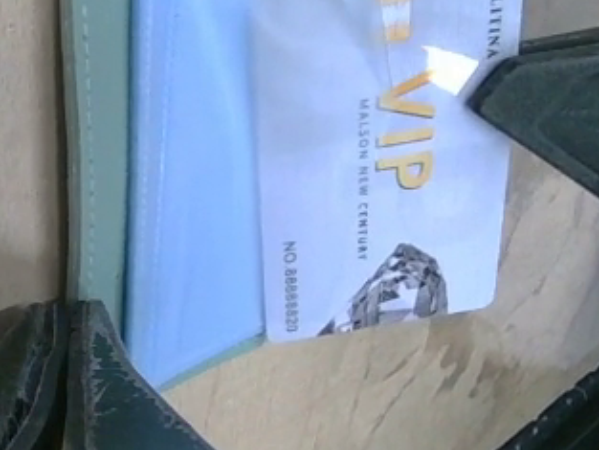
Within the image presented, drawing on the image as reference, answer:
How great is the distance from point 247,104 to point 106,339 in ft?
0.196

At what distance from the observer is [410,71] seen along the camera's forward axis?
0.173 m

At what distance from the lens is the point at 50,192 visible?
139mm

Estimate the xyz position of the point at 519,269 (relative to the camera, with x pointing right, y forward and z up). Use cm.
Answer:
(7.6, 32.0, -1.5)

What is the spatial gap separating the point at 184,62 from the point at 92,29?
2.0cm

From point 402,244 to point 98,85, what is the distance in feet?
0.267

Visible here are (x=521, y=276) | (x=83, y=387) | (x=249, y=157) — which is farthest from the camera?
(x=521, y=276)

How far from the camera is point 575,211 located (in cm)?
34.4

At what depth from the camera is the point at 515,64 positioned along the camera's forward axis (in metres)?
0.173

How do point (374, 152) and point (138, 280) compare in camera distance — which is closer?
point (138, 280)

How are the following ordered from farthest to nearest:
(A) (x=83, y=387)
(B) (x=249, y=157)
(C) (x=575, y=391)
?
1. (C) (x=575, y=391)
2. (B) (x=249, y=157)
3. (A) (x=83, y=387)

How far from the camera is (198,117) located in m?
0.152

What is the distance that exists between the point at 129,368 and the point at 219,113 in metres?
0.063

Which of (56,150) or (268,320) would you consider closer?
(56,150)

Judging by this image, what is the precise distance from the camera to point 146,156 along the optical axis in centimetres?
14.6

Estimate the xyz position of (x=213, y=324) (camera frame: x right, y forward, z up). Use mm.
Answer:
(-18, 173, -21)

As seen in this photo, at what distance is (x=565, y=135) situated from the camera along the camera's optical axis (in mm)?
178

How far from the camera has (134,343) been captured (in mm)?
159

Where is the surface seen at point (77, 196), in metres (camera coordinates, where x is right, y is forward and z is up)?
(-0.039, 0.140, 0.005)

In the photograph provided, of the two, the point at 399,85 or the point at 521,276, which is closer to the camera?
the point at 399,85

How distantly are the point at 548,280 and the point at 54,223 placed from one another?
245 mm

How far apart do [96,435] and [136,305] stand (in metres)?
0.074

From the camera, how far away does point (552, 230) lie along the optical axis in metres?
0.332
